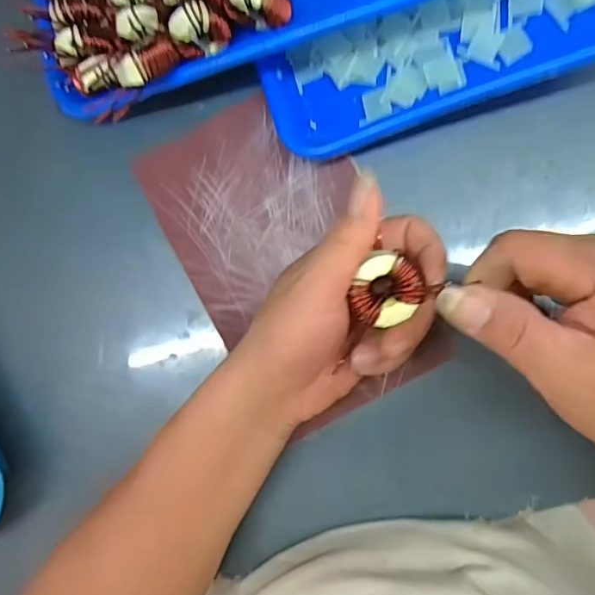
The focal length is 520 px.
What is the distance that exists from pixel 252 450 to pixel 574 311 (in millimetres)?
183

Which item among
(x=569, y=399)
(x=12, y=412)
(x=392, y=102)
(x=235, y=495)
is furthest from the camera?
(x=12, y=412)

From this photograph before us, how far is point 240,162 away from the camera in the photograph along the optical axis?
0.375 metres

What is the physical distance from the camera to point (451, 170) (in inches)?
14.01

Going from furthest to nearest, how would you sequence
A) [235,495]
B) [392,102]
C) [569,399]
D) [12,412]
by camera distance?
[12,412] → [392,102] → [235,495] → [569,399]

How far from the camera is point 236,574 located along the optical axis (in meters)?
0.366

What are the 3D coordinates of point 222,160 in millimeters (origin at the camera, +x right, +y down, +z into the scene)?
(-55, -100, 376)

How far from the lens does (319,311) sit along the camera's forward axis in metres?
0.250

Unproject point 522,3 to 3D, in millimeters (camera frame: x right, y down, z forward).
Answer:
(145, -189, 323)

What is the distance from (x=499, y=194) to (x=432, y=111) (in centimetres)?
7.6

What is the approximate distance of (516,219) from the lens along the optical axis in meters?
0.354

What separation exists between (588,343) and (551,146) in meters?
0.188

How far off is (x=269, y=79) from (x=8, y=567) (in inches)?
18.14

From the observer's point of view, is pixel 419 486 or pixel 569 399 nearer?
pixel 569 399

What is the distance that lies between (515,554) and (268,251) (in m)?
0.254

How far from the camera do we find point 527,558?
328 millimetres

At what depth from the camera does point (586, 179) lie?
344 mm

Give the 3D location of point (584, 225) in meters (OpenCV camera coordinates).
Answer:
(0.197, -0.050, 0.348)

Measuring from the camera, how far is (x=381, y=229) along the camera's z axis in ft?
0.918

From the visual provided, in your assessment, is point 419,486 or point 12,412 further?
point 12,412

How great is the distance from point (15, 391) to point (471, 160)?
0.434m

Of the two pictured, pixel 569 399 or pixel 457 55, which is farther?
pixel 457 55

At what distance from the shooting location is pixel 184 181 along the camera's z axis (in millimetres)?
376
